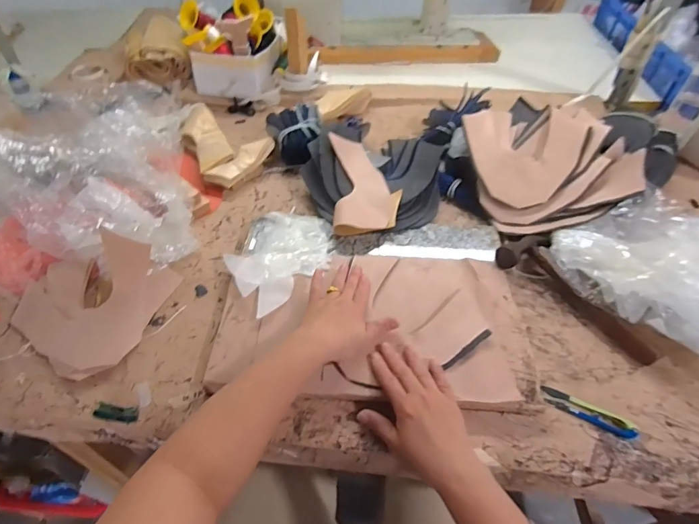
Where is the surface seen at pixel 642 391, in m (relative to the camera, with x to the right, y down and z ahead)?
(0.348, 0.155, 0.516)

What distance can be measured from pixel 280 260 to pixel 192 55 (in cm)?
58.6

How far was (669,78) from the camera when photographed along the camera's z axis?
953 millimetres

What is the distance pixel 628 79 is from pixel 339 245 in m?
0.708

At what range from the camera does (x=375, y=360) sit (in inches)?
19.46

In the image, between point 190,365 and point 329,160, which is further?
point 329,160

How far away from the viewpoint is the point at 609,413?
0.488 meters

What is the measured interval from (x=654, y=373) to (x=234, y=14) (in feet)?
3.391

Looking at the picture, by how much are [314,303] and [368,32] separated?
983mm

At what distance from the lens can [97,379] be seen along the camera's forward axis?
0.490 m

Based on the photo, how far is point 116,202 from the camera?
0.546m

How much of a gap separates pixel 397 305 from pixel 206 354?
0.864 feet

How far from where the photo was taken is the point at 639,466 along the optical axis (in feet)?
1.503

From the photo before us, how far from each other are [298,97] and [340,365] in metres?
0.658

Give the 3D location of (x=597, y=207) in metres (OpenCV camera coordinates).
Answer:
(0.381, -0.084, 0.664)

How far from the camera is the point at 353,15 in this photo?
1232mm

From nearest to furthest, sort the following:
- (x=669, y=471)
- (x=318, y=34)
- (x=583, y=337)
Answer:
(x=669, y=471)
(x=583, y=337)
(x=318, y=34)

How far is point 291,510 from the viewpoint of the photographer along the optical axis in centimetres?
54.4

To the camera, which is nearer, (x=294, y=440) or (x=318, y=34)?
(x=294, y=440)

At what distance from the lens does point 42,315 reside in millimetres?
540

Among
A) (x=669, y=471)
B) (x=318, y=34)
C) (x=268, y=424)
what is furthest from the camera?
(x=318, y=34)

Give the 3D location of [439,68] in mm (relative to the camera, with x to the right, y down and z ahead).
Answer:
(220, -482, 1034)

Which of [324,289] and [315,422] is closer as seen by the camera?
[315,422]
